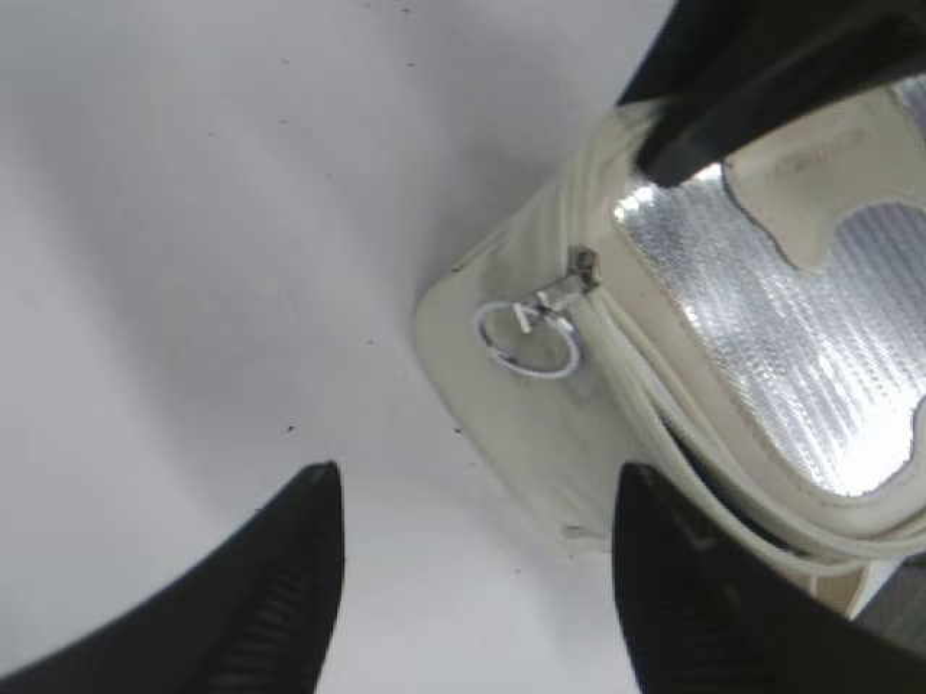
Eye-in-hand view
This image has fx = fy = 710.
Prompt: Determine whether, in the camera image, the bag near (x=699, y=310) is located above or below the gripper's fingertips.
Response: In the camera image, the bag near (x=699, y=310) is above the gripper's fingertips.

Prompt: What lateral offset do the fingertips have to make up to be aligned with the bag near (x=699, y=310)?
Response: Just about 5.9cm to the right.

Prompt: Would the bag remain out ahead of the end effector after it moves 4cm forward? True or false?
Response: True

